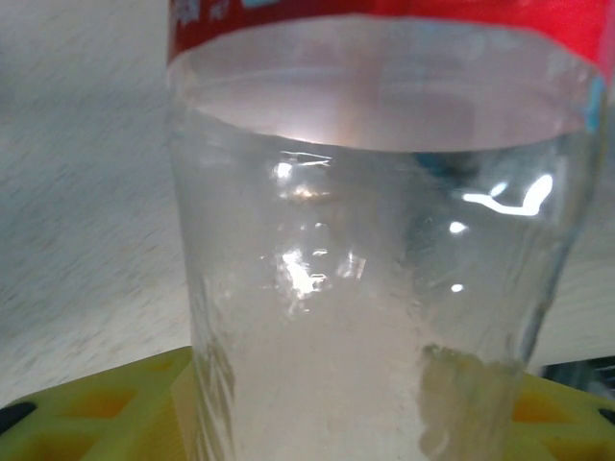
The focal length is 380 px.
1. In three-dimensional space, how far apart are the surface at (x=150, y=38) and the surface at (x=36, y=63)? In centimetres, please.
About 13.2 cm.
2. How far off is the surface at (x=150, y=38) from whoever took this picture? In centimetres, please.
About 42.3 cm.
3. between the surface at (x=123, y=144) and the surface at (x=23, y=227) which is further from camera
The surface at (x=123, y=144).
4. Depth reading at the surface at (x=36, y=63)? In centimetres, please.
About 33.0 cm.
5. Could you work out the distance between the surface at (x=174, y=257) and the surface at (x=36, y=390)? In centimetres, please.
About 12.6 cm.
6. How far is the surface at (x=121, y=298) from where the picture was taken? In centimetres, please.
About 27.5 cm.
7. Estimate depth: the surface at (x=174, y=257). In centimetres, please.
About 31.2 cm.
